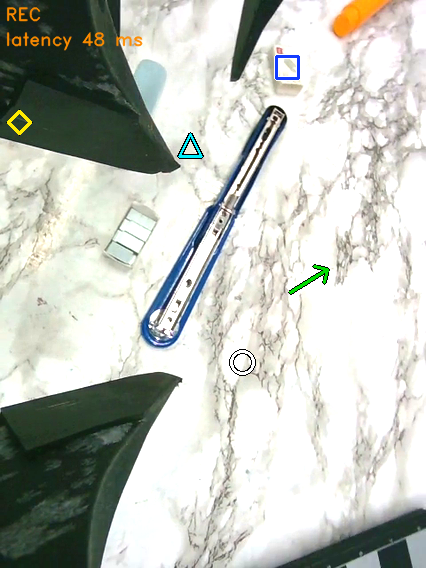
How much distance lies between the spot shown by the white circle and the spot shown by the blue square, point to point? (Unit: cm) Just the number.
34.7

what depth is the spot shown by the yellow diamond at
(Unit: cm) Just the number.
10.4

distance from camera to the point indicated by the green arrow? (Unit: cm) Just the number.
39.2

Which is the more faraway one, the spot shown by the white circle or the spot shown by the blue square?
spot shown by the blue square

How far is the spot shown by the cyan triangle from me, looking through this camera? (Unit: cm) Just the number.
37.2

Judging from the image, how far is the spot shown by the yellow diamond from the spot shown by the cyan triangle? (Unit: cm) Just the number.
28.9

